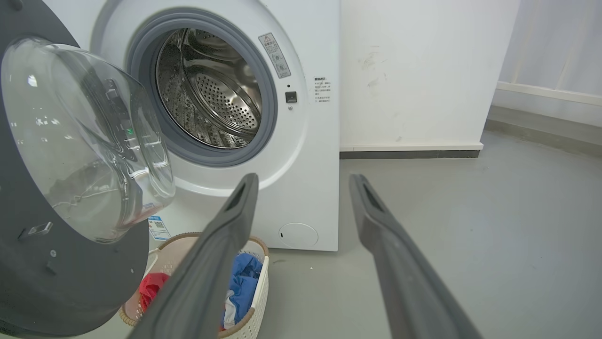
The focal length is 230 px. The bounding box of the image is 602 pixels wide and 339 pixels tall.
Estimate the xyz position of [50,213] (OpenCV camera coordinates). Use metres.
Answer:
(-0.227, 0.042, 0.204)

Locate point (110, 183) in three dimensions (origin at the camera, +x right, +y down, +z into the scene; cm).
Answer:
(-21.9, 1.8, 26.7)

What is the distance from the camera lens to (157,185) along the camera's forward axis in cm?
32.9

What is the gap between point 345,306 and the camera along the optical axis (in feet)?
1.889

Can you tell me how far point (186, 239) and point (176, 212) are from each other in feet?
0.342

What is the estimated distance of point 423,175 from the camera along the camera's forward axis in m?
1.006

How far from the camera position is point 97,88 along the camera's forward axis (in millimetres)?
284

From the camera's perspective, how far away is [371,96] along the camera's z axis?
3.295 feet

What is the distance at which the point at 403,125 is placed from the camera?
3.444 feet

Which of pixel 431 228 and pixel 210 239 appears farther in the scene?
pixel 431 228

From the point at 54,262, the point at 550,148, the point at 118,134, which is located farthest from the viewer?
the point at 550,148

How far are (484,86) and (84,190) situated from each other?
126.2cm

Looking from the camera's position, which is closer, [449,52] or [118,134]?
[118,134]

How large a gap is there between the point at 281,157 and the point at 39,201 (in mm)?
405

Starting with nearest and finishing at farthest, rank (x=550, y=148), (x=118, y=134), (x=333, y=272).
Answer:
(x=118, y=134) < (x=333, y=272) < (x=550, y=148)

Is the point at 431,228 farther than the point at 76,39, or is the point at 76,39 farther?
the point at 431,228

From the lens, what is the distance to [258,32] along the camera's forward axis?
16.49 inches

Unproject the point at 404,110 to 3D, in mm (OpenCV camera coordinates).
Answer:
(467, -251, 1016)

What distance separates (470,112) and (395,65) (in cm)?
39.8

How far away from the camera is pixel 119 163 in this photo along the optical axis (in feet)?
0.927

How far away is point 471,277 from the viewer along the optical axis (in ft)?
2.000

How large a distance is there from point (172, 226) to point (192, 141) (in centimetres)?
29.0

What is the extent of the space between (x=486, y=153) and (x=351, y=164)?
657mm
